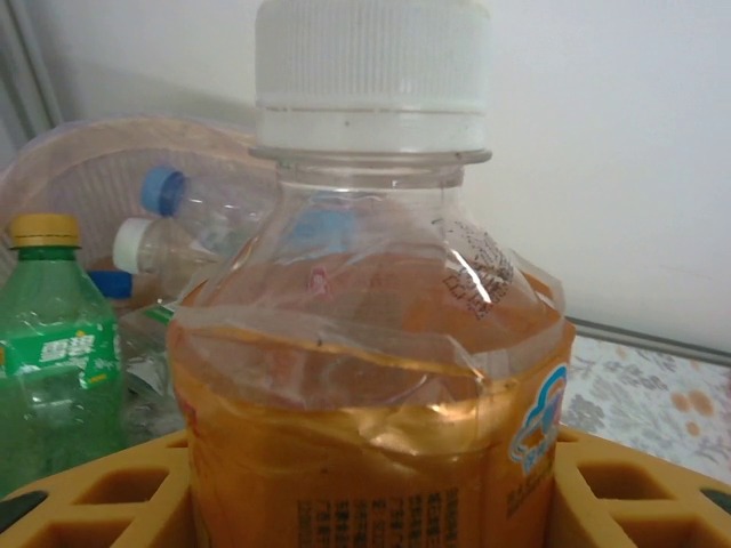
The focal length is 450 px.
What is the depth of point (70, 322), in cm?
22.8
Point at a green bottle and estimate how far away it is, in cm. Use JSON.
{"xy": [62, 391], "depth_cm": 22.1}
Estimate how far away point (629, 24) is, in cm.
36.8
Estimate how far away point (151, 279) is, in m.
0.320
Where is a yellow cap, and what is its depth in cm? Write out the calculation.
Pixel: (34, 228)
Edges: (44, 214), (44, 246)
Size in pixels = 246 − 214 = 32 px
Real size ≈ 1.7 cm
Distance from the camera = focal length × real size / size in pixels = 450 × 1.7 / 32 = 23.9 cm
